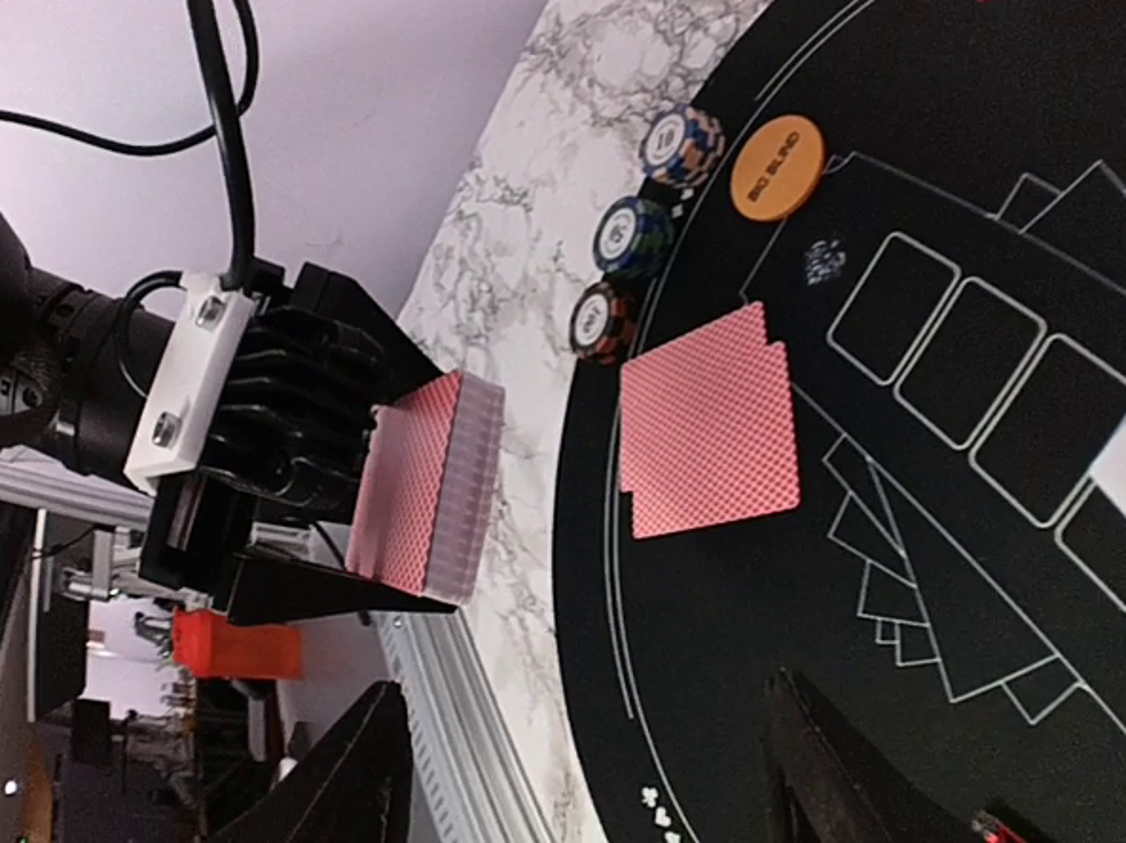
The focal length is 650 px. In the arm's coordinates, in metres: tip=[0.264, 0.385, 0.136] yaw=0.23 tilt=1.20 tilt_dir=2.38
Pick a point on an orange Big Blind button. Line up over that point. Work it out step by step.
Orange Big Blind button: pixel (780, 161)
Where the gripper would land: (930, 665)
Gap right in the image ≈ -0.018 m
Gap up in the image ≈ 0.197 m
Image right, in the arm's axes = (cos(yaw), sin(yaw)) = (cos(0.23), sin(0.23)) = (0.974, 0.228)
Image up, in the arm's axes = (-sin(yaw), cos(yaw)) = (-0.228, 0.974)
Move = gap right * image right + gap up * image up = -0.018 * (0.974, 0.228) + 0.197 * (-0.228, 0.974) = (-0.062, 0.188) m
New position = tip + move = (0.264, 0.385) + (-0.062, 0.188) = (0.202, 0.573) m
Distance to move = sqrt((-0.062)^2 + 0.188^2) = 0.198 m
Lined up before the move (within 0.02 m)? 0.198 >= 0.02, so no
